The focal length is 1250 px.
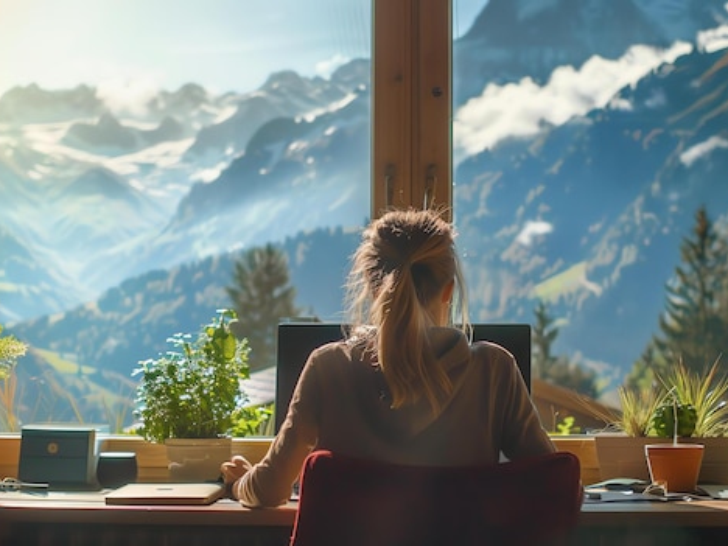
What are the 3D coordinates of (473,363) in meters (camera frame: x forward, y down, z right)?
(2.20, 0.16, 0.19)

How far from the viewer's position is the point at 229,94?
3.49 m

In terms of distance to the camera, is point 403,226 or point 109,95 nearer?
point 403,226

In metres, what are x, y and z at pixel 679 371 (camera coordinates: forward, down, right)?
(3.33, 0.26, 0.84)

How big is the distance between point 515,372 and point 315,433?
0.38 m

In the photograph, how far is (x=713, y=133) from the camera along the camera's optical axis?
3397 millimetres

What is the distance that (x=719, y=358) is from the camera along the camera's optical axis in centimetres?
335

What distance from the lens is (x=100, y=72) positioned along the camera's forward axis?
352cm

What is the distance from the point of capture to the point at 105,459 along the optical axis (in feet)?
10.1

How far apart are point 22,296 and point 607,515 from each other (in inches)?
69.8

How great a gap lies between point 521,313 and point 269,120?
875mm

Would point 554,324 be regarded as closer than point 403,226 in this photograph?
No

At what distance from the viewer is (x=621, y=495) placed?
2849mm

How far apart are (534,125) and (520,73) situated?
0.15m

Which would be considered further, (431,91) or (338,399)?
(431,91)

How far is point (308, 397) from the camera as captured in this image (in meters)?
2.23

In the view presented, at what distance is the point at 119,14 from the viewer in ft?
11.6

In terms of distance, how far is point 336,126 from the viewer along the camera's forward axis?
3452 millimetres

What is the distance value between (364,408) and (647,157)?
1.54 m

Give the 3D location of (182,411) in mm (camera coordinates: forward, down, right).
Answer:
(3114, 343, -449)

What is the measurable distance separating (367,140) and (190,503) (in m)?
1.18
